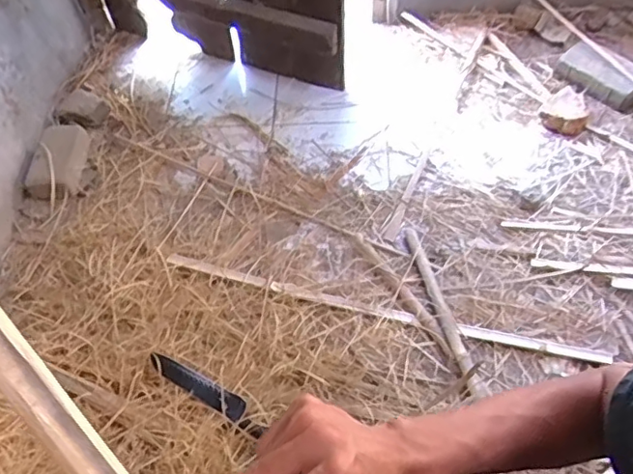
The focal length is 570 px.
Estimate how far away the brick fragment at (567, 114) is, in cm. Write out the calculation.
Opposite edges: (566, 86), (566, 137)
True size ~ 12.9 cm
Size in the image = 137 - 86 = 51 px
Depth = focal length * true size / size in the image = 570 * 12.9 / 51 = 144.2 cm
